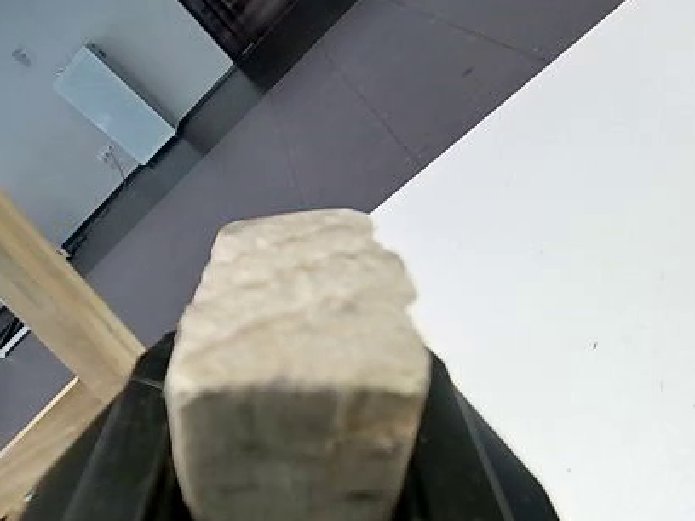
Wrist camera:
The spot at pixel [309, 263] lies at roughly 7.3cm from the camera.
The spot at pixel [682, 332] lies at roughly 22.2cm from the camera.
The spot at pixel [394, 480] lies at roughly 5.9cm from the camera.
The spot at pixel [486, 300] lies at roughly 29.8cm from the camera.
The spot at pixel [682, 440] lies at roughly 19.6cm from the camera.
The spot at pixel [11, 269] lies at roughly 18.4cm from the camera.
